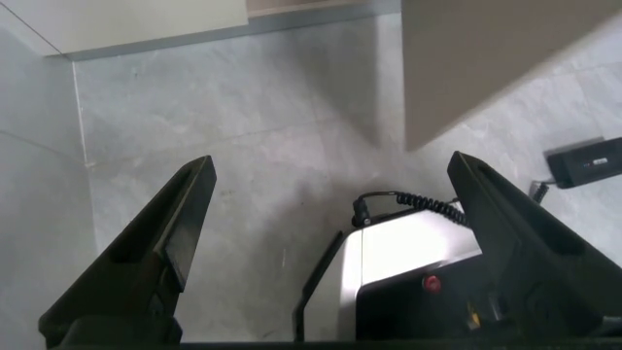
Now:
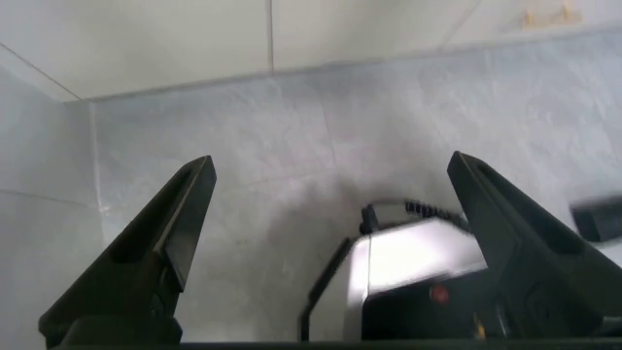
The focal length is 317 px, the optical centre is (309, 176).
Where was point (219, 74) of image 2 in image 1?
[197, 24]
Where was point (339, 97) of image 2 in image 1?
[319, 54]
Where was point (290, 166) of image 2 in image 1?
[272, 120]
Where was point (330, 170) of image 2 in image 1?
[312, 123]
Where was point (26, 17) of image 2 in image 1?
out of view
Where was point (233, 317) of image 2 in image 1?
[221, 264]
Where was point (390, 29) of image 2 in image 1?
out of view
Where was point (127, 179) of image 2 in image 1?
[112, 135]
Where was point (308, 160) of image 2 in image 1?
[290, 114]
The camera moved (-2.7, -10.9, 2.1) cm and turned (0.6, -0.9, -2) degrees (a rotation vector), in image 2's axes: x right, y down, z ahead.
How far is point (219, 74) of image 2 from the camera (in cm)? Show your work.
Match in image 1: (197, 24)
Lens distortion: small
Without the rotation = (197, 24) rotated by (-0.6, 0.9, 2) degrees = (208, 25)
Shift in y = 25 - 74 = -49 px
Pixels from centre = 25 - 176 = -151 px
Depth = (focal length * move down - pixels from centre * move ahead) / shift = (317 * (-10.9) - (-151) * 2.1) / (-49) = (-3455.3 - (-317.1)) / (-49) = -3138.2 / (-49) = 64.0 cm
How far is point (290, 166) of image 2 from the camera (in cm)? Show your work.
Match in image 1: (272, 120)
Lens distortion: small
Without the rotation = (272, 120) rotated by (-0.6, 0.9, 2) degrees = (279, 122)
Shift in y = 122 - 166 = -44 px
Pixels from centre = 122 - 176 = -54 px
Depth = (focal length * move down - pixels from centre * move ahead) / shift = (317 * (-10.9) - (-54) * 2.1) / (-44) = (-3455.3 - (-113.4)) / (-44) = -3341.9 / (-44) = 76.0 cm
